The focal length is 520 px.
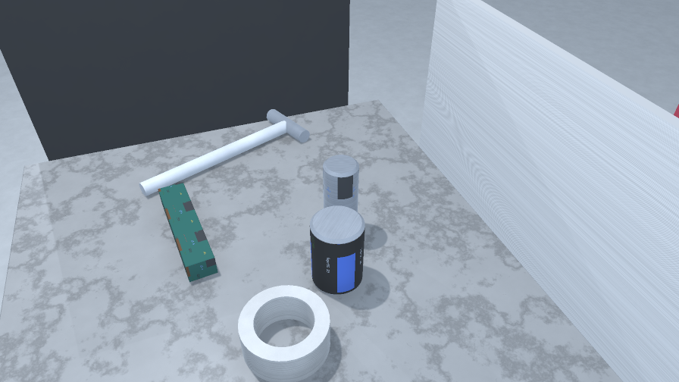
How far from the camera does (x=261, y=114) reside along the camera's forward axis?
1.324m

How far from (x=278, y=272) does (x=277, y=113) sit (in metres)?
0.413

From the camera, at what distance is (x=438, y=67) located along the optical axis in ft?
3.722

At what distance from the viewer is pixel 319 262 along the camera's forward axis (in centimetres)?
69.8

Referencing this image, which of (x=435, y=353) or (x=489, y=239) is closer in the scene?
(x=435, y=353)

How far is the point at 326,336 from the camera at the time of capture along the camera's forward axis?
0.629 metres

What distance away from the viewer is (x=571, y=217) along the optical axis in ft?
2.758

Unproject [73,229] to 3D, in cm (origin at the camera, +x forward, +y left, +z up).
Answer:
(83.4, 43.0, -6.2)

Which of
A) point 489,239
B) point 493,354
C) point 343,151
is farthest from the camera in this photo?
point 343,151

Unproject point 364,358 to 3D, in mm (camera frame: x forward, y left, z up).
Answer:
(653, -32, -213)

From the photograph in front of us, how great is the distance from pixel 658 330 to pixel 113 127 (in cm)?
114.1

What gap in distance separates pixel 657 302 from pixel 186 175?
0.767 meters

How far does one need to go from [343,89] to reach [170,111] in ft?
1.457

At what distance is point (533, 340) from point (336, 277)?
272mm

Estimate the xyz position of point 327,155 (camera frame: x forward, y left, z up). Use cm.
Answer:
(99.5, 2.3, 6.8)

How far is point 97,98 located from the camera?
1.151 meters

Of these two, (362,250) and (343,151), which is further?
(343,151)

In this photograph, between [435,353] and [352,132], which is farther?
[352,132]

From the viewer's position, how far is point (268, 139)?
1.020 m

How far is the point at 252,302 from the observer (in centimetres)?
66.1

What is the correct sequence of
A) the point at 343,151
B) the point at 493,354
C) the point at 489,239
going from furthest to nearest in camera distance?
the point at 343,151 > the point at 489,239 > the point at 493,354

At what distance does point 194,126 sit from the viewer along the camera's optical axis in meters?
1.279

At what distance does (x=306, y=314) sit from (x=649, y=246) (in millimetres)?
476
